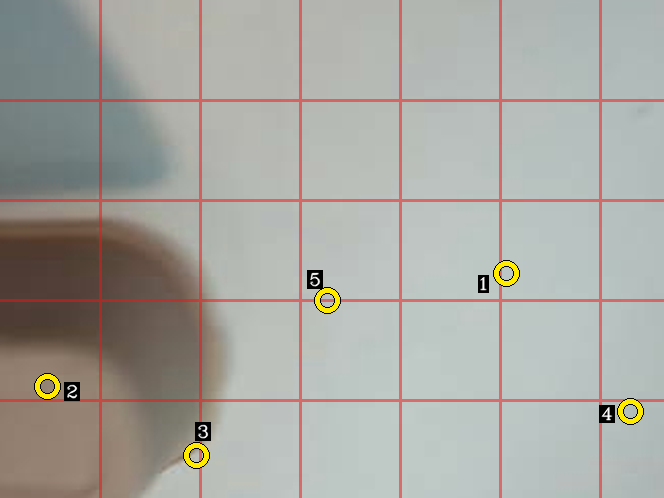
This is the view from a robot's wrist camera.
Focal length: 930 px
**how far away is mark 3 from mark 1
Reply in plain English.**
About 153mm apart.

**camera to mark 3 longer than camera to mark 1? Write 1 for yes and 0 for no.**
1

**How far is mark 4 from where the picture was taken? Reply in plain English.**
361mm from the camera.

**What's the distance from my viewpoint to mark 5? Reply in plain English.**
It's about 348mm away.

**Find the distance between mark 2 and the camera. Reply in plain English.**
The depth is 304mm.

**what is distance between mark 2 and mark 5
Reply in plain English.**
The distance is about 105mm.

